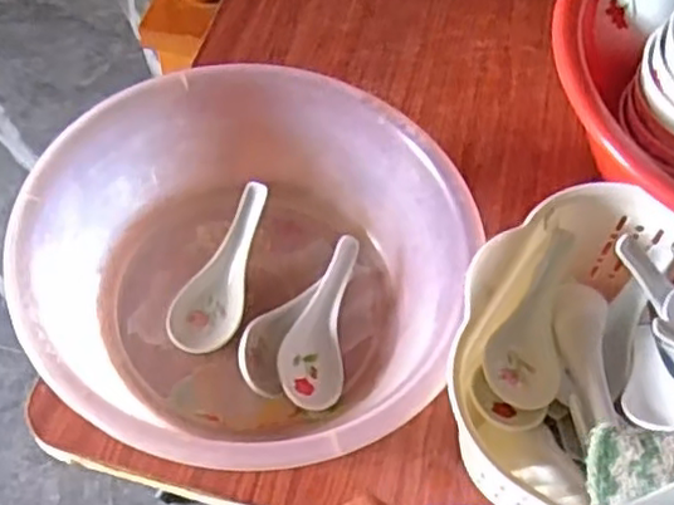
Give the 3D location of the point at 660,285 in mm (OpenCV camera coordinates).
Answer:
(201, 21, 513)

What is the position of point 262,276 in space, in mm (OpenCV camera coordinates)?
(-53, 17, 573)

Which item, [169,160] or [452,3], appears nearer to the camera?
[169,160]

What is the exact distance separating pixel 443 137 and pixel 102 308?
305mm

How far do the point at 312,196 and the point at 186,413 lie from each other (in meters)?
0.190

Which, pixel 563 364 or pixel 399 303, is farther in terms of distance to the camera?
pixel 399 303

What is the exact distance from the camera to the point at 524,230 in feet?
1.623

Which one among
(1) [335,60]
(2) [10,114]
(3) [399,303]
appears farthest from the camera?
(2) [10,114]

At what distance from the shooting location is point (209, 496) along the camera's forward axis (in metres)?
0.482

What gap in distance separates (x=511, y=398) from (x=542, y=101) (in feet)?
1.031

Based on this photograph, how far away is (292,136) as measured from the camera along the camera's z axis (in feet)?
1.943

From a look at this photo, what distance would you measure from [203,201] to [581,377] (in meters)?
0.291

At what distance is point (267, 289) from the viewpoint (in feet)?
1.863

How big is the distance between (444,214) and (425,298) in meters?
0.057

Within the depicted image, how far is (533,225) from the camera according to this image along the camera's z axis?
500mm

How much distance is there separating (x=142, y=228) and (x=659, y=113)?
371 mm

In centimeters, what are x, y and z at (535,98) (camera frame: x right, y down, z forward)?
(16.8, -13.1, 69.9)

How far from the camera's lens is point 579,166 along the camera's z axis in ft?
2.164

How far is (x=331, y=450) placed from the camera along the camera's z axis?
0.422 m

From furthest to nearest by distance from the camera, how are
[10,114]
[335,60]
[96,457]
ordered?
1. [10,114]
2. [335,60]
3. [96,457]

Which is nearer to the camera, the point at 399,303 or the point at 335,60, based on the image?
the point at 399,303

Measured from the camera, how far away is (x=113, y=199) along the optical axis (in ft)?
1.818

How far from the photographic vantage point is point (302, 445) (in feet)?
1.379
